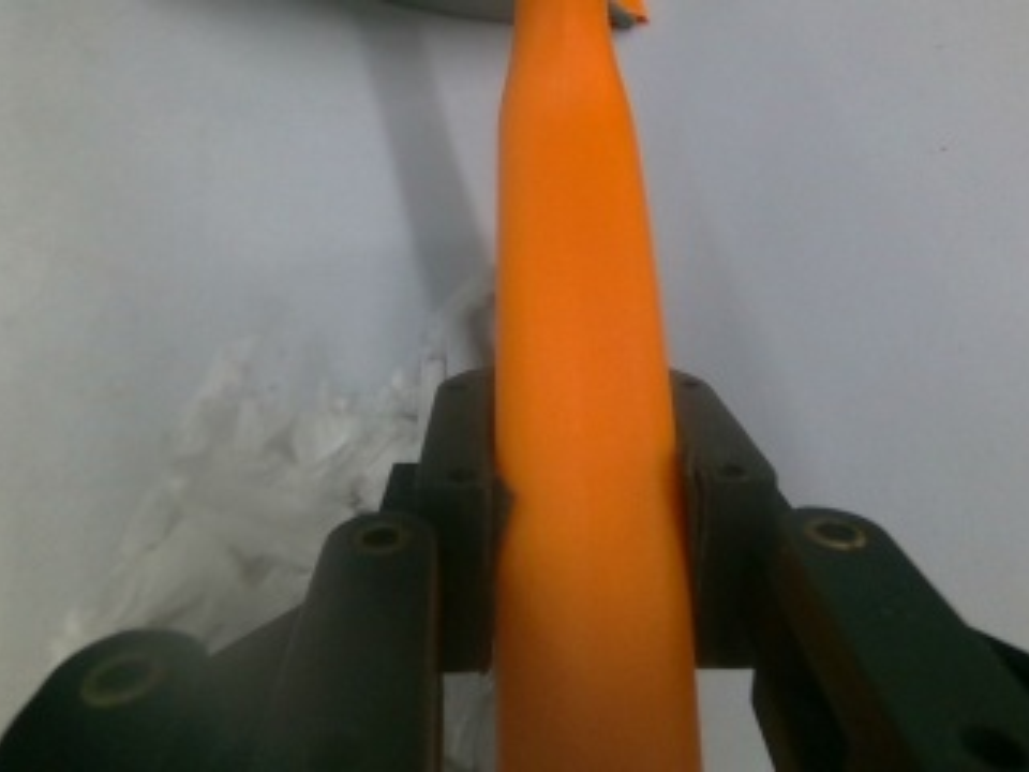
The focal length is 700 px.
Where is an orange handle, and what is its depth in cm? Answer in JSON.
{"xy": [596, 619], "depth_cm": 7.5}
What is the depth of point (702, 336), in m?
0.173
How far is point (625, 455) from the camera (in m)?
0.083
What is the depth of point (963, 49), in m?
0.225
